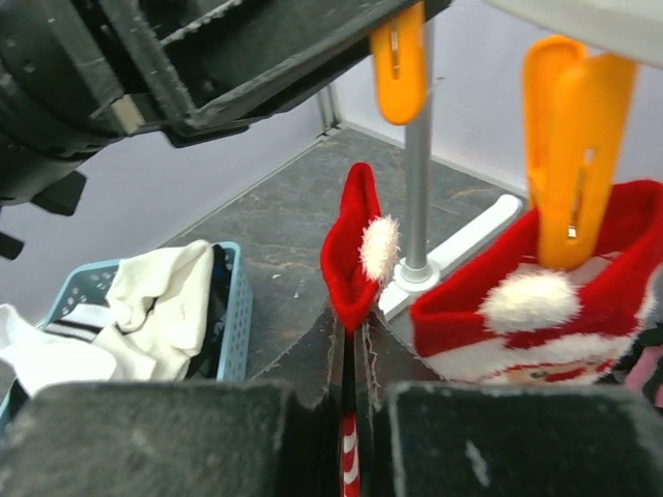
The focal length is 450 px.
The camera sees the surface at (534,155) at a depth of 11cm.
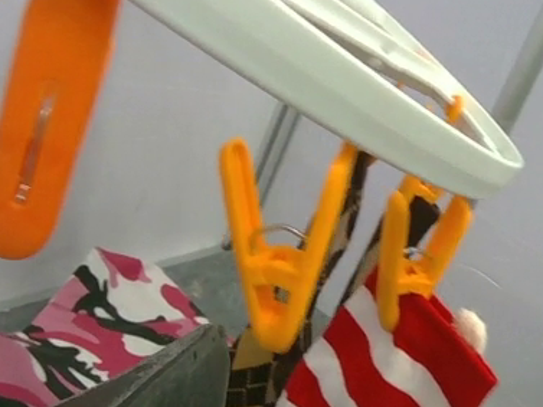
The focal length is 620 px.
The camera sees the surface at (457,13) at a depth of 78cm.
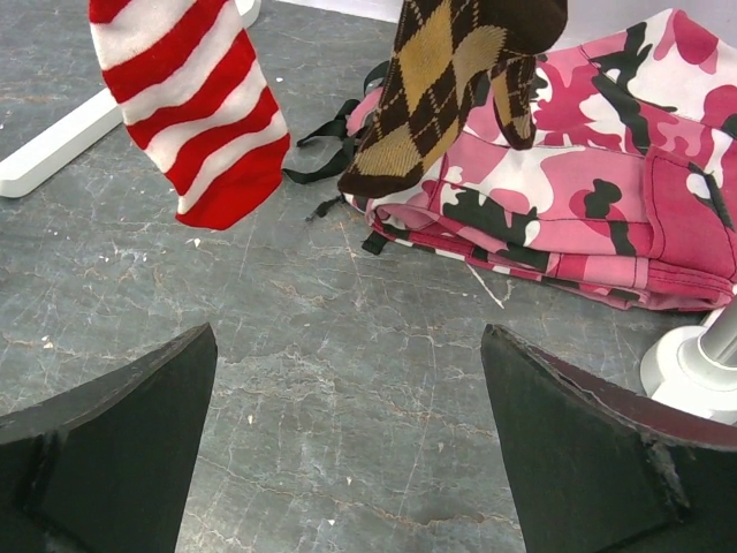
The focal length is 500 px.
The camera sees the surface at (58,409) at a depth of 8cm.
